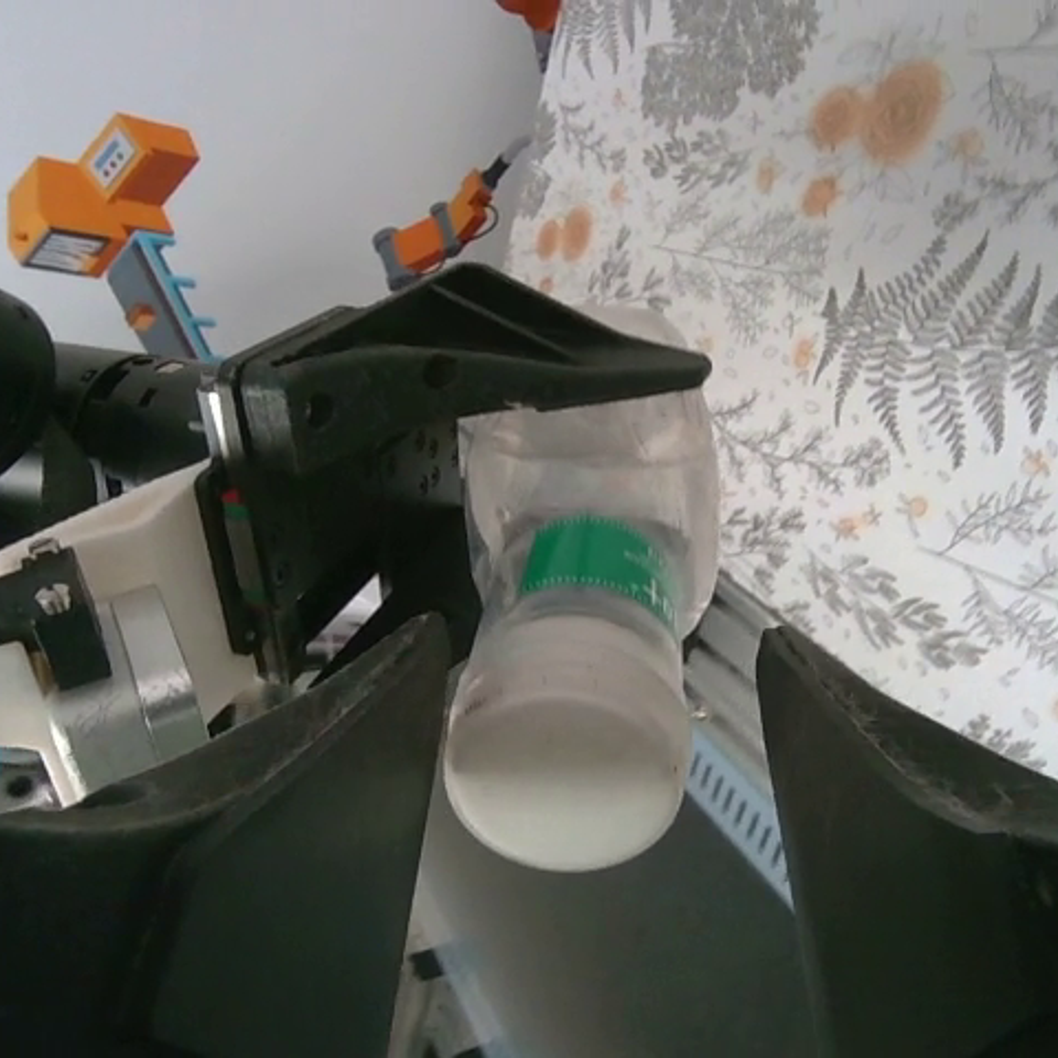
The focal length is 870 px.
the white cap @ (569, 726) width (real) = 38 millimetres
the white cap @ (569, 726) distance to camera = 132 millimetres
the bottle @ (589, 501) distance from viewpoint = 195 millimetres
